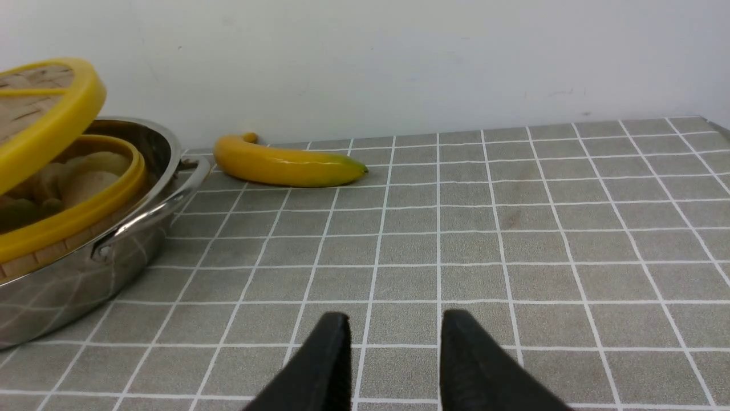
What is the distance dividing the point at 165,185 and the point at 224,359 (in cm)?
11.7

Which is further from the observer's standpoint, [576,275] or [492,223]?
[492,223]

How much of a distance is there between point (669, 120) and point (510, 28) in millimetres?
177

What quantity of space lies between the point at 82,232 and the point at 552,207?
0.327 metres

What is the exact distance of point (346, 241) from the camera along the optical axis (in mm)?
395

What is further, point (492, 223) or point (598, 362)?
point (492, 223)

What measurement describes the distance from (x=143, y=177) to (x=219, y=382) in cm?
15.4

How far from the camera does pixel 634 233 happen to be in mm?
363

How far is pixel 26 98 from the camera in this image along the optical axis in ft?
1.043

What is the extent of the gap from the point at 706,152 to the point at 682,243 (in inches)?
5.25

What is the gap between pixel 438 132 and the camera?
20.95 inches

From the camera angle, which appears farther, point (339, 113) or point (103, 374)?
point (339, 113)

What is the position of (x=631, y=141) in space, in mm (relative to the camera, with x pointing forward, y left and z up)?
(467, -240, 61)

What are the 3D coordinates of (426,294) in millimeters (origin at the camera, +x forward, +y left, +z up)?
(338, -40, -56)

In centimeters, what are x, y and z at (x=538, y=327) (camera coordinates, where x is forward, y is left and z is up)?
(30.4, -10.2, -6.9)

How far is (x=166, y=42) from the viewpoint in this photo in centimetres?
49.8

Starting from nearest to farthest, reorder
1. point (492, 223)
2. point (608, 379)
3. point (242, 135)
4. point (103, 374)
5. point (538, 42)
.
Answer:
1. point (608, 379)
2. point (103, 374)
3. point (492, 223)
4. point (538, 42)
5. point (242, 135)

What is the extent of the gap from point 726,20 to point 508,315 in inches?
13.77

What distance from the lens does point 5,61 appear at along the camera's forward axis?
1.706 feet

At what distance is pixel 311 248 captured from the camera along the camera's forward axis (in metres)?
0.393

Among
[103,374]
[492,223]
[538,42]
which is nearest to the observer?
[103,374]

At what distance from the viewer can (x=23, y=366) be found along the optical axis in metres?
0.323

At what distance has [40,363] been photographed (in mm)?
324
